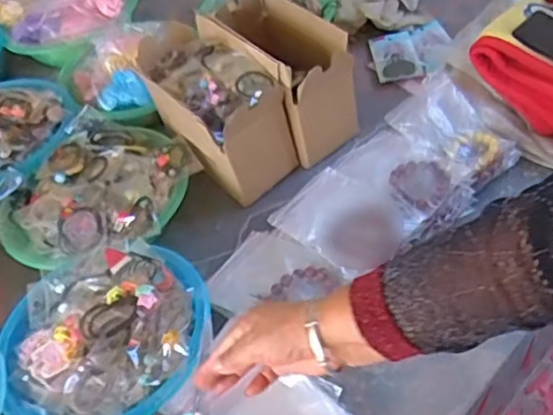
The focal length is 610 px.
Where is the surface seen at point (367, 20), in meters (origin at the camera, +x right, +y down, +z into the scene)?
(0.168, -0.340, 1.085)

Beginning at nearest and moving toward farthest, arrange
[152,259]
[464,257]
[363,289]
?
[464,257] → [363,289] → [152,259]

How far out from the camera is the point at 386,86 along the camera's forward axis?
1.005 m

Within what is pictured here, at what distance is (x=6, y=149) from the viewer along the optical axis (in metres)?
0.934

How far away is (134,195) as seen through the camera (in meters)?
0.843

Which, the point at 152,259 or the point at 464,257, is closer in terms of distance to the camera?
the point at 464,257

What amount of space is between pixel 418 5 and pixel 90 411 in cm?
85.9

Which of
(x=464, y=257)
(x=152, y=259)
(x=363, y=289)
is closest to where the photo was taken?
(x=464, y=257)

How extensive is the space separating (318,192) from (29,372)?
0.378 meters

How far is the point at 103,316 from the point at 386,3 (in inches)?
29.20

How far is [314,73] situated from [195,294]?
0.309 m

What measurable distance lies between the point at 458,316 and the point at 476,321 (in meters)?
0.014

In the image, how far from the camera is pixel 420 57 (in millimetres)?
1026

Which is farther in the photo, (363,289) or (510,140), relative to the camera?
(510,140)

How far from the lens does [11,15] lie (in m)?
1.167

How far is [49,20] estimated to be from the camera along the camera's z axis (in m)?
1.130

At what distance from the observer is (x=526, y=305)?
415 mm

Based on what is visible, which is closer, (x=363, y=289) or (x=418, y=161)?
(x=363, y=289)

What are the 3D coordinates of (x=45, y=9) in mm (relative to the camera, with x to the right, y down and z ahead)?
(-392, -350, 1144)

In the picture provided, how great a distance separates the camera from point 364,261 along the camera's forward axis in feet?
2.497

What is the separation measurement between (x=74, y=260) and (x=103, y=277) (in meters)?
0.054

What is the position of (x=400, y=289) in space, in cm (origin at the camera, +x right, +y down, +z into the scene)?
(9.5, 6.1, 45.7)

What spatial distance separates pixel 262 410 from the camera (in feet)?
2.251
